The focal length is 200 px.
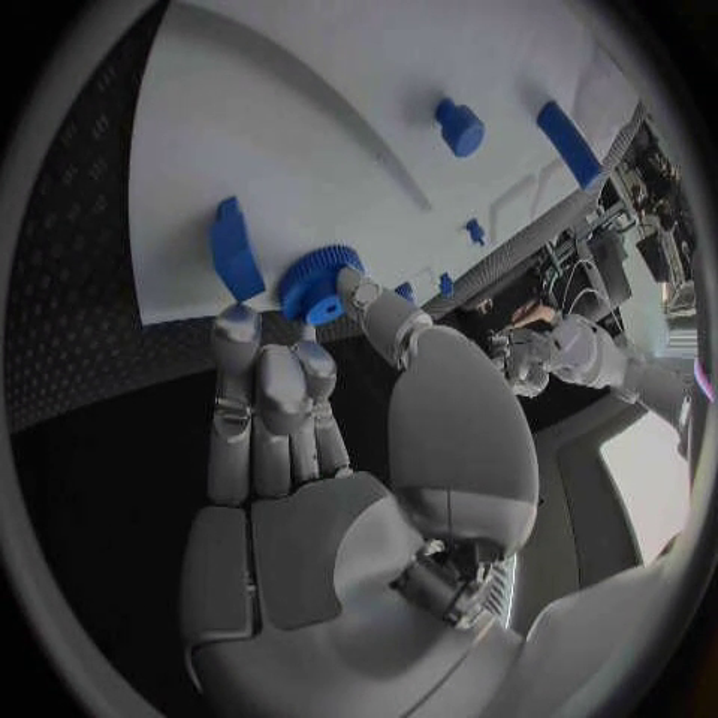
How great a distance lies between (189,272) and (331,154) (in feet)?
0.245

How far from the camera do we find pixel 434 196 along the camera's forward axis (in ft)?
0.359

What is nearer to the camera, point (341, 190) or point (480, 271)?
point (341, 190)

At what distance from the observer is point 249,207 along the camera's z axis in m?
0.065

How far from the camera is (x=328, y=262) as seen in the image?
109 mm

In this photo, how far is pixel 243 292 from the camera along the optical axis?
0.216 feet

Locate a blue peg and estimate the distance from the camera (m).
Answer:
(235, 247), 0.052 m

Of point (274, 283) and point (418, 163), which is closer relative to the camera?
point (418, 163)

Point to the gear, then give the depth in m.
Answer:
(311, 283), 0.117 m

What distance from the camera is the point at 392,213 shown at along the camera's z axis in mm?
111

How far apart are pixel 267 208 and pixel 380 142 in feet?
0.171

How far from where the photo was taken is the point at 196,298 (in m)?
0.088

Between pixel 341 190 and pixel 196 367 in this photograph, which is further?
pixel 196 367

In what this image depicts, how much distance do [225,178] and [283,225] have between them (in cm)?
3.5

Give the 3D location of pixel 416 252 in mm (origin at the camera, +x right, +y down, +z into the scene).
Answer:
(59, -79, 171)

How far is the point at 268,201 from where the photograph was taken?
0.068 m

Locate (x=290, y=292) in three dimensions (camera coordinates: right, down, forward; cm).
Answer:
(-3.7, -3.1, 11.3)

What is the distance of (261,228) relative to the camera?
0.077 metres
